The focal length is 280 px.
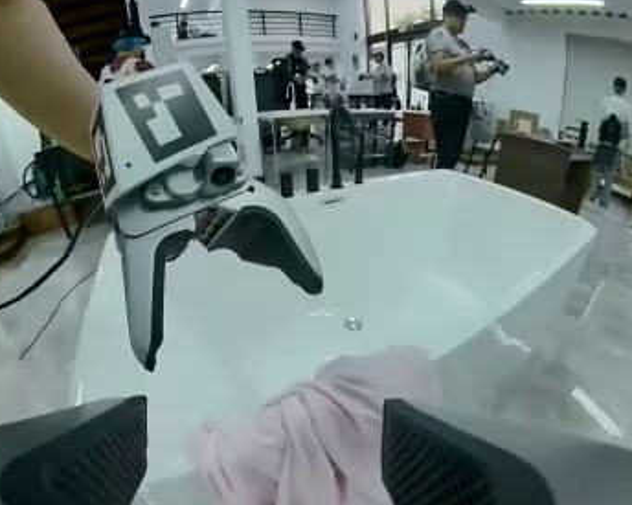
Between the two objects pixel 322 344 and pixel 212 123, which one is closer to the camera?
pixel 212 123

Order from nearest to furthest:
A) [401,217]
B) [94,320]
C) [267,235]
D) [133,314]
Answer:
[133,314]
[267,235]
[94,320]
[401,217]

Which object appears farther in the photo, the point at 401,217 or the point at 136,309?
the point at 401,217

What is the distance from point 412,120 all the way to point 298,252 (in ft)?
15.812

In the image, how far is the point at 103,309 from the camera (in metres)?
0.424

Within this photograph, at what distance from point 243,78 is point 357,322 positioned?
266.8 centimetres

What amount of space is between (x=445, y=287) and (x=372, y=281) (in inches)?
15.37

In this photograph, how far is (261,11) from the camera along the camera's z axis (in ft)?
20.753

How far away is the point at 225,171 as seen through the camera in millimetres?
186

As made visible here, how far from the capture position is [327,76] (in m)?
6.125

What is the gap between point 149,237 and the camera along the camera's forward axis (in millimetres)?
163

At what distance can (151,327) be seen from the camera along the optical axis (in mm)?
154

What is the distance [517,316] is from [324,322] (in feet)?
2.238

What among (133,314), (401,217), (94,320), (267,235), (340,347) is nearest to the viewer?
(133,314)

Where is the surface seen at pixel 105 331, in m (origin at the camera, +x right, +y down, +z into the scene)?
(-0.368, 0.141, 0.389)

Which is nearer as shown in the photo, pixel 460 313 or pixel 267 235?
pixel 267 235

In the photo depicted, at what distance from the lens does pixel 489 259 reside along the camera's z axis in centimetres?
117.1

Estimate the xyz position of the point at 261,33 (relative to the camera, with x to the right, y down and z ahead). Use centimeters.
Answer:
(-127.2, -621.6, 661.5)

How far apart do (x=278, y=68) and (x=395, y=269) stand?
3.007m

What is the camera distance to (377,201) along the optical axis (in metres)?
1.089

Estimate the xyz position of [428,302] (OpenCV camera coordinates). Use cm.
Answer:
(50.4, 21.4, 120.8)

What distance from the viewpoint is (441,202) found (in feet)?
4.245

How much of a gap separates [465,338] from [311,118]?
2.996 metres
